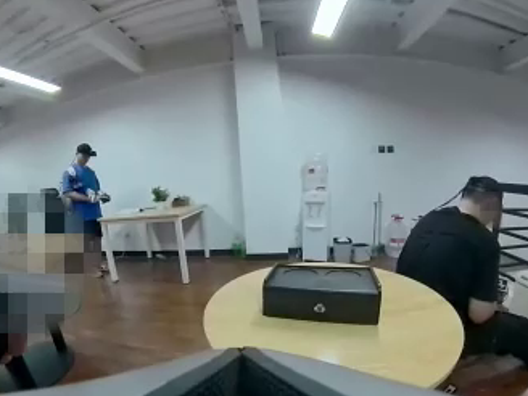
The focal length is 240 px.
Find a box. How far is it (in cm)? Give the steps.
Position in the image: (319, 292)
Edges: (262, 289), (379, 296)
Apparent size = sqrt((379 - 262)^2 + (296 - 289)^2) = 117 px
Actual size ≈ 24.2 cm
Depth = focal length * actual size / apparent size = 240 * 24.2 / 117 = 49.6 cm
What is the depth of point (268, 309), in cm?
51.2
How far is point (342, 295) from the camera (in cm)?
46.3
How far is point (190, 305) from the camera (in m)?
2.103
